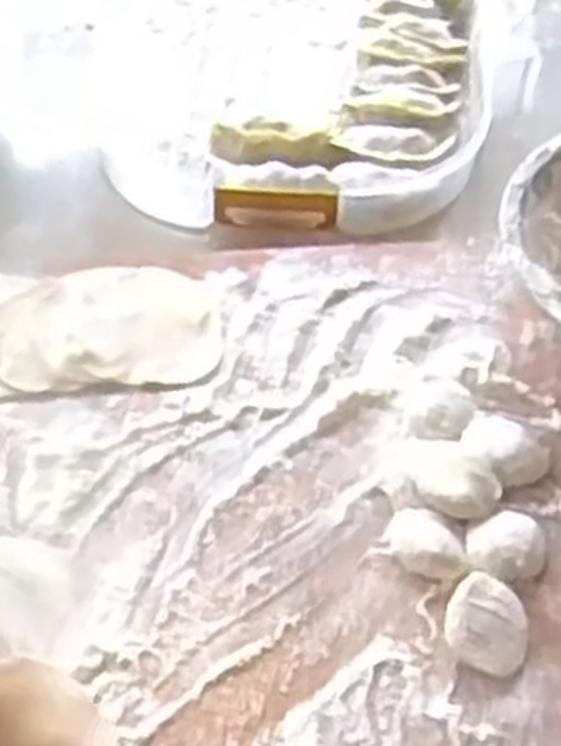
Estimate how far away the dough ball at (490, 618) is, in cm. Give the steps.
Edge pixels: (485, 573), (485, 675)
Real span: about 3.9 cm
Apparent span = 675 - 573 = 102 px
Focal length: about 1210 px
Distance = focal length * real span / apparent span = 1210 * 3.9 / 102 = 46.3 cm
